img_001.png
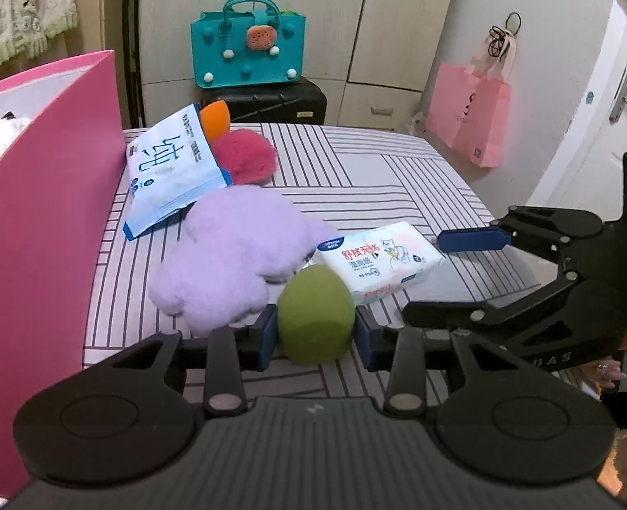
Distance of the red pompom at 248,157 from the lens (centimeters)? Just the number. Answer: 22.2
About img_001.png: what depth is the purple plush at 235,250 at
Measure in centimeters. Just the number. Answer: 15.2
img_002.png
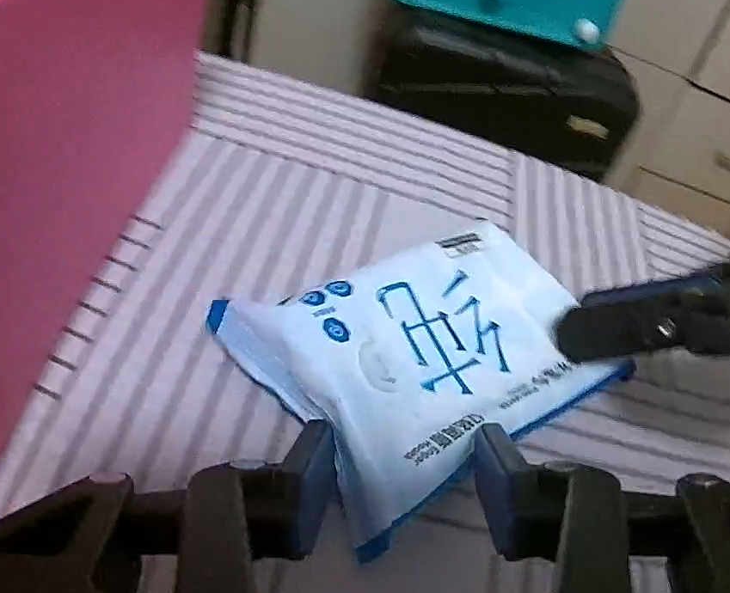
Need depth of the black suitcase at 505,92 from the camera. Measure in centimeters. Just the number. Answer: 74.1
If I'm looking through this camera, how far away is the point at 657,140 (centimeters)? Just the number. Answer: 99.8
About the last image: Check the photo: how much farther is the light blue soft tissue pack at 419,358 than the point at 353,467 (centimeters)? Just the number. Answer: 2.4
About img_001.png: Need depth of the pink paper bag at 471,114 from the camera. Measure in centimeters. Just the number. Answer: 76.5
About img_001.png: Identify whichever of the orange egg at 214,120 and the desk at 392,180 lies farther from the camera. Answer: desk
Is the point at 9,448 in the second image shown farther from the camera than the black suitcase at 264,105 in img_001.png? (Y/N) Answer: N
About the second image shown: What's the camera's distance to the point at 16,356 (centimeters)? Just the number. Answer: 14.5
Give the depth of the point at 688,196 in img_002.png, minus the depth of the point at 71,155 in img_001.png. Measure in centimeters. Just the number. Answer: 94.0
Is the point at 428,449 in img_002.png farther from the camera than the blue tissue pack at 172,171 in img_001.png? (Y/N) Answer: N
